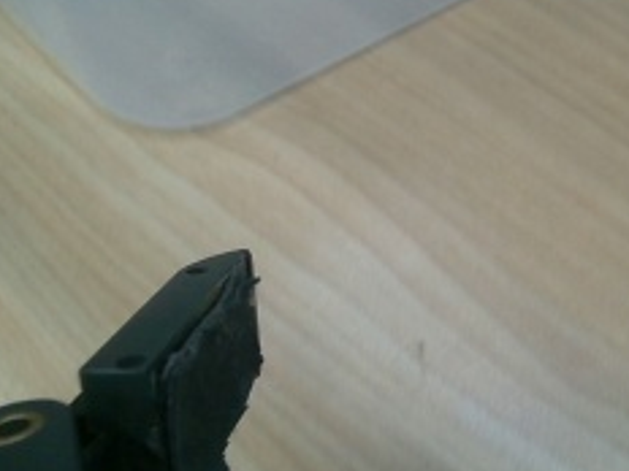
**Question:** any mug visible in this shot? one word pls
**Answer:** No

**Question:** Say the depth of the spot located at <234, 12>. [centimetres] Just the number.
**Answer:** 17.4

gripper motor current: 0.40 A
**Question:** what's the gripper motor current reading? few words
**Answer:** 0.40 A

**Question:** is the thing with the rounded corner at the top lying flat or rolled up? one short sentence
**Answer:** It is lying flat.

**Question:** Point <291, 166> is how far from the spot located at <234, 12> in centimetres? Just the number.
**Answer:** 4.7

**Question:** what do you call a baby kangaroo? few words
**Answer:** A joey

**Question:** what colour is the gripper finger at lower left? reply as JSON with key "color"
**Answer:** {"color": "black"}

